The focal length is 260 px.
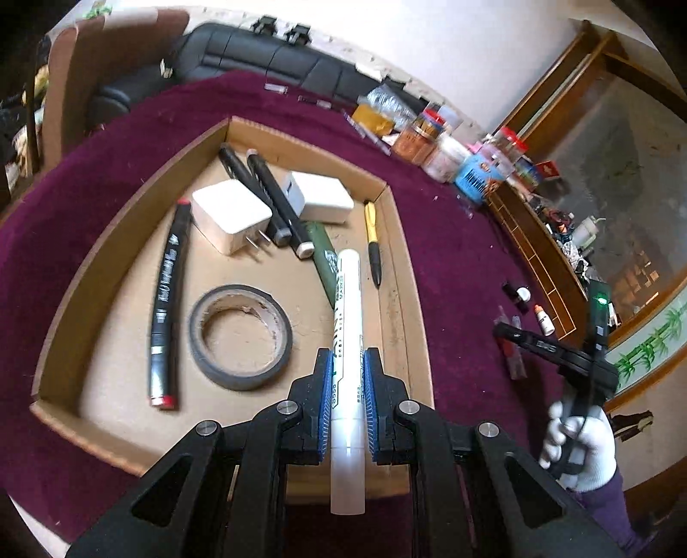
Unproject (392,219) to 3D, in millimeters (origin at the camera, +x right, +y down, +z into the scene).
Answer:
(47, -71, 253)

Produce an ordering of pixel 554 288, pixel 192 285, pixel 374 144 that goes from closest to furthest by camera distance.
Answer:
pixel 192 285 → pixel 374 144 → pixel 554 288

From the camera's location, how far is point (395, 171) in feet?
1.439

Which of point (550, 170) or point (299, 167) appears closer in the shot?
point (299, 167)

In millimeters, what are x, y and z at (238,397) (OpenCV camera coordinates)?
(-55, 56, 122)

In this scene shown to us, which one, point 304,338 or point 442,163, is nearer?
point 304,338

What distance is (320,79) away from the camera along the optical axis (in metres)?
1.066

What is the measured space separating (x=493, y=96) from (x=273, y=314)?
2114mm

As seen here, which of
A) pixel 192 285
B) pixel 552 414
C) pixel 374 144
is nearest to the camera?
pixel 192 285

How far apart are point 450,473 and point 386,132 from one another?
0.664 metres

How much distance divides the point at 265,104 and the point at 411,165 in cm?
33.0

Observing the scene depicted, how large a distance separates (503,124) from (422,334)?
6.102 feet

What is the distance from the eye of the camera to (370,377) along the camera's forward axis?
96 mm

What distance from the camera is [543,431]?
0.802 ft

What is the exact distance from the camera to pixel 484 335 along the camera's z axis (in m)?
0.284

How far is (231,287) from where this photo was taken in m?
0.137

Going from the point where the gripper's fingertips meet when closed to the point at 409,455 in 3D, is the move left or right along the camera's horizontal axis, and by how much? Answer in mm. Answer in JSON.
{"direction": "right", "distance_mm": 18}

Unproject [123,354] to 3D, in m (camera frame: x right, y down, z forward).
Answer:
(-0.115, 0.034, 0.098)

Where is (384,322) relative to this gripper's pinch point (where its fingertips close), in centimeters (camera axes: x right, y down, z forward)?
(3.1, -1.0, 7.4)

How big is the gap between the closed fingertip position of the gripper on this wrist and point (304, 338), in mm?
41

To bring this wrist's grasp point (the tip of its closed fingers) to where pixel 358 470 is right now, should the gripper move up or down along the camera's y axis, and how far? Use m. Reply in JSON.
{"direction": "down", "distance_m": 0.033}

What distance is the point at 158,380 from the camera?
95 millimetres

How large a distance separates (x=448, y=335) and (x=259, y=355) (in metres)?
0.184

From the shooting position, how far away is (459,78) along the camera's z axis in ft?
3.962

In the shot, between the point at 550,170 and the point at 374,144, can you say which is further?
the point at 550,170

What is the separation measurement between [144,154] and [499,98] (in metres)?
2.129

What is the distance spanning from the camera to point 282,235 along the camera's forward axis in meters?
0.184
